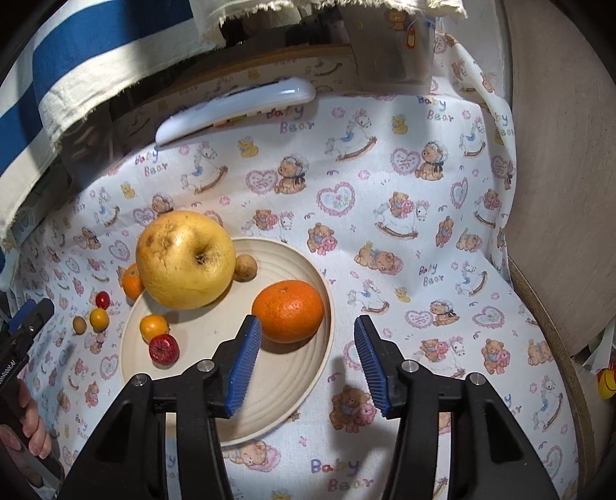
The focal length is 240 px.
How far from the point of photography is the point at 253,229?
0.763 ft

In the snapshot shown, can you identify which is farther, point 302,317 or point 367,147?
point 367,147

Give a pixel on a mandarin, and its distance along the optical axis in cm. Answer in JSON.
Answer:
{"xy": [288, 310], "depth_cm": 14.7}

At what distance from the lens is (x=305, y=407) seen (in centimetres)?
13.5

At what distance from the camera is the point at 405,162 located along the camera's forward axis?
18.7 cm

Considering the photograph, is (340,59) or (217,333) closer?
(217,333)

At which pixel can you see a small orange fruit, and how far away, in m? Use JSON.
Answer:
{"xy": [153, 326], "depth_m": 0.169}

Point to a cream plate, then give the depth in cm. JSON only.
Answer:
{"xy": [293, 388], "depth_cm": 13.9}

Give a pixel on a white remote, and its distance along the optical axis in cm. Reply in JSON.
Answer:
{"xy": [235, 109], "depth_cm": 14.2}

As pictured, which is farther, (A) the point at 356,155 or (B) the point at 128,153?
(B) the point at 128,153

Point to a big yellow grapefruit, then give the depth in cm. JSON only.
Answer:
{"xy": [186, 260], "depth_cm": 15.8}

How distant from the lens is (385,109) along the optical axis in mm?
161

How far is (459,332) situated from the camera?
165 millimetres

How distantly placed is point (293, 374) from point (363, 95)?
222 millimetres

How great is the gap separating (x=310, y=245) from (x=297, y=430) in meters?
0.171

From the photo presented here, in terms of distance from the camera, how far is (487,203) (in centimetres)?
20.8

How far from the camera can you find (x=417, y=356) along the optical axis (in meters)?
0.157

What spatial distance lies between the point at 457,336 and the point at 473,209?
14.4 cm

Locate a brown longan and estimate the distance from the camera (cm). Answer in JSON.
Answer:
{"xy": [246, 268], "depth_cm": 21.1}

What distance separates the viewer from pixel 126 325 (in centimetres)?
17.0

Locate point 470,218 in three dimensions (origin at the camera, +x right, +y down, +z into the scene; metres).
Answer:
(0.184, -0.046, 0.219)

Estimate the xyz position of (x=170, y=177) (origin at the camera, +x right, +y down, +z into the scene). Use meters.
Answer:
(-0.124, -0.074, 0.179)

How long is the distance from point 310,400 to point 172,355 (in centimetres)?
11.4
